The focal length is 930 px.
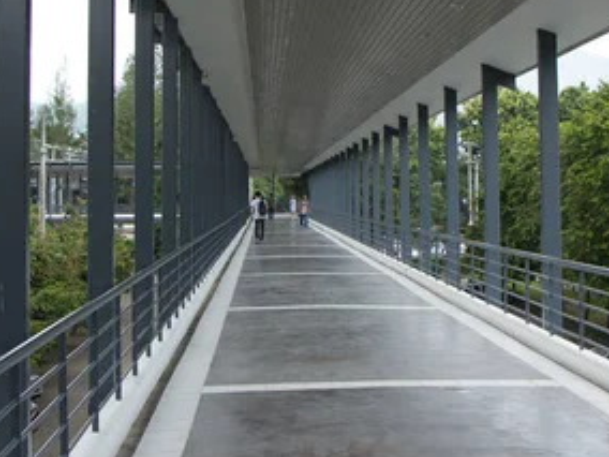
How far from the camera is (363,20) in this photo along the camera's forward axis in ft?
38.1

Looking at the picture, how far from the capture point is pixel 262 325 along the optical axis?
10288 mm

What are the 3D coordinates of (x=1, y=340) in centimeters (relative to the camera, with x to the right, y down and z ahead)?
(-128, 46, 399)

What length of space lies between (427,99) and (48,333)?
54.4 feet

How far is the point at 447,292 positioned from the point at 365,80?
561 cm

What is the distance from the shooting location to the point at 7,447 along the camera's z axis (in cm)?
349

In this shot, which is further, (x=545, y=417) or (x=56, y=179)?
(x=56, y=179)

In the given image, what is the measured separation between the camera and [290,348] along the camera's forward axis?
28.3 ft

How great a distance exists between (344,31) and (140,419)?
7587mm

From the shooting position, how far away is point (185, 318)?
10.2 metres

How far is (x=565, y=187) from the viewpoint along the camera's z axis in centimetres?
2506

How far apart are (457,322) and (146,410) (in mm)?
4948

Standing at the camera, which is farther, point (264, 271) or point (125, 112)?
point (125, 112)

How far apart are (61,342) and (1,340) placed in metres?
0.31

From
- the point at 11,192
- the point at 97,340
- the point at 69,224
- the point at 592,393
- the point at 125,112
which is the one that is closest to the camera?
the point at 11,192

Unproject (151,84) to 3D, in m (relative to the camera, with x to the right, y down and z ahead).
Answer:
(-1.55, -1.46, 9.38)

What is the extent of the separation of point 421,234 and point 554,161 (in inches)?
205

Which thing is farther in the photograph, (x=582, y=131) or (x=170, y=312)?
(x=582, y=131)

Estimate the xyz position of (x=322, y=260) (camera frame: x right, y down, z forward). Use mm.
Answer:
(409, 699, 20759)

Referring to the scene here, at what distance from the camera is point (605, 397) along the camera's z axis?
257 inches

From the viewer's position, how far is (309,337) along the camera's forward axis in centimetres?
925

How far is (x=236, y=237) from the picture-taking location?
30858 mm

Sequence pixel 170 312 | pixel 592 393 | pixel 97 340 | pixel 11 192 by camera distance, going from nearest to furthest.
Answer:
1. pixel 11 192
2. pixel 97 340
3. pixel 592 393
4. pixel 170 312
